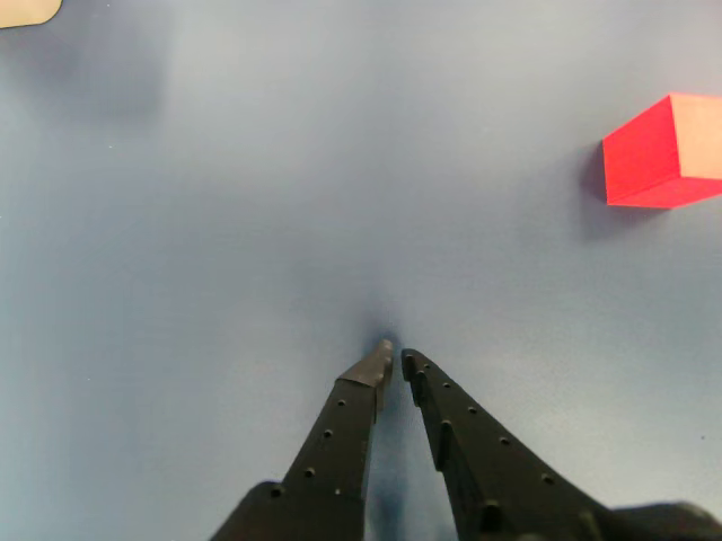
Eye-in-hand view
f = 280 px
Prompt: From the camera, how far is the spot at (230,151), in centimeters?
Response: Around 15.8 centimeters

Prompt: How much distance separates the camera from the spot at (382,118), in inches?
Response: Around 6.0 inches

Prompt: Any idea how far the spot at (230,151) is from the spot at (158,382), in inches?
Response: Around 5.2 inches

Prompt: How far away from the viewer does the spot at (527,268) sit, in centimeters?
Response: Around 13.7 centimeters

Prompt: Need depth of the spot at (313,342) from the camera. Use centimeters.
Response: Around 14.2 centimeters

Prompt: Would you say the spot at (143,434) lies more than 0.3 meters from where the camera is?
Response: Nope

